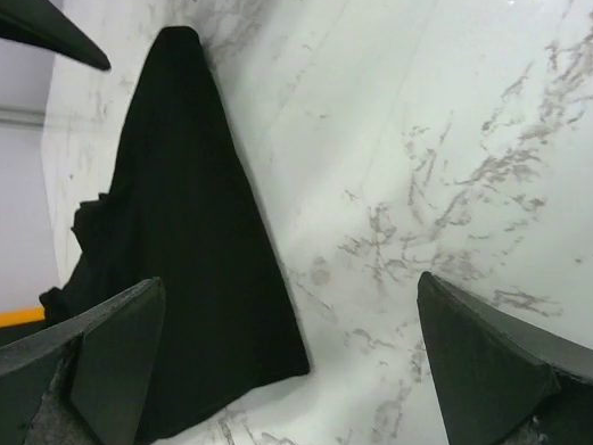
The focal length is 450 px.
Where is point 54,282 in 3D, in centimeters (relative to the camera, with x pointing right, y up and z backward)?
(-37.3, -9.3, -67.6)

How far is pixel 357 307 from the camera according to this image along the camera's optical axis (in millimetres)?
178

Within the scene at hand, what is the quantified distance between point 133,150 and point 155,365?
6.34 inches

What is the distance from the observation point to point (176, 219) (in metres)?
0.293

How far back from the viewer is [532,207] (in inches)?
4.90

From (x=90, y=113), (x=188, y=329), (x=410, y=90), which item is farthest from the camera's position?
(x=90, y=113)

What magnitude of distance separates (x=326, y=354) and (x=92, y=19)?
0.487 metres

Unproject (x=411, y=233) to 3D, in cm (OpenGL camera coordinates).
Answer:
(4.1, -0.4, -15.8)

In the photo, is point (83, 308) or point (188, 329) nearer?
point (188, 329)

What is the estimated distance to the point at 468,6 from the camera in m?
0.140

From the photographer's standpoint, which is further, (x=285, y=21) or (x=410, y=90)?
(x=285, y=21)

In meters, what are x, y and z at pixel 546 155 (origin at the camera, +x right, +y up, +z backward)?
(0.069, 0.018, -0.122)

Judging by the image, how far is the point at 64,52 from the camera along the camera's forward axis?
23.5 centimetres

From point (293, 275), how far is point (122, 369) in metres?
0.109

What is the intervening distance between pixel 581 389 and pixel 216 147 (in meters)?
0.217

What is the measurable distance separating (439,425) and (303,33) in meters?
0.171

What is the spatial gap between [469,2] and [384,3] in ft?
0.122

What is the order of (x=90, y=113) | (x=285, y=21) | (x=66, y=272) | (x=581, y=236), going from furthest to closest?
1. (x=66, y=272)
2. (x=90, y=113)
3. (x=285, y=21)
4. (x=581, y=236)

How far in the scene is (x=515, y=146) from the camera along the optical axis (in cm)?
12.8

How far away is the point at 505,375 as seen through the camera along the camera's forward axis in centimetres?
8.8

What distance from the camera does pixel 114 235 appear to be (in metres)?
0.368

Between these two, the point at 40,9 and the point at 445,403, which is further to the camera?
the point at 40,9

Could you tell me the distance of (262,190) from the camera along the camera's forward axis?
0.232m
